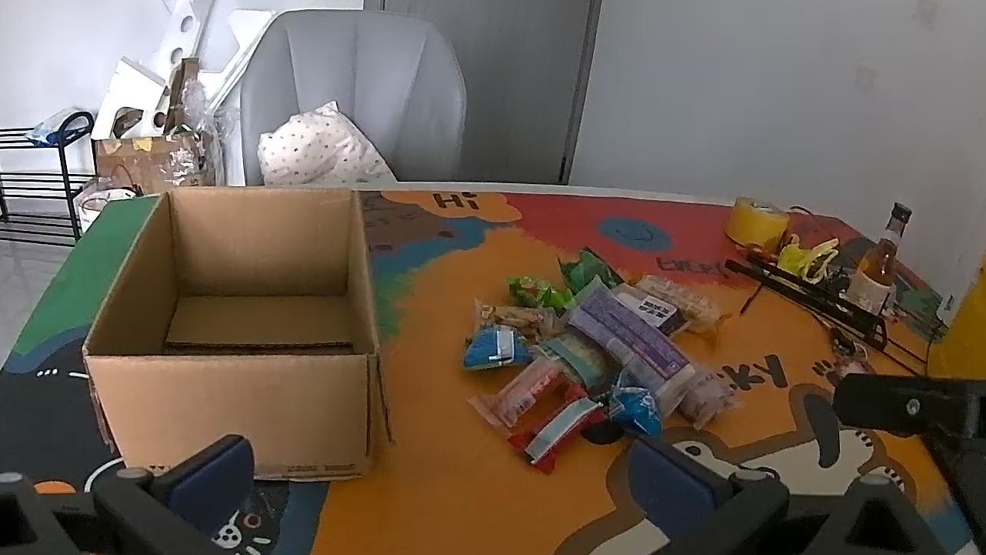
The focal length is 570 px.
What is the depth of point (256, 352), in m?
0.41
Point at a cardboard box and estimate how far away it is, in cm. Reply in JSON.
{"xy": [237, 318], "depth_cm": 43.8}
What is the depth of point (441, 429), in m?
0.38
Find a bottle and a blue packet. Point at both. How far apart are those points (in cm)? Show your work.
Bottle: pixel (869, 290), depth ≈ 54.7 cm
Blue packet: pixel (497, 346), depth ≈ 41.5 cm
Gap across the image ≈ 47.4 cm
Depth gap = 54.7 - 41.5 = 13.2 cm
Straight-line distance = sqrt(gap across the image^2 + depth gap^2) = sqrt(47.4^2 + 13.2^2) = 49.2 cm
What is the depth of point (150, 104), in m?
1.68
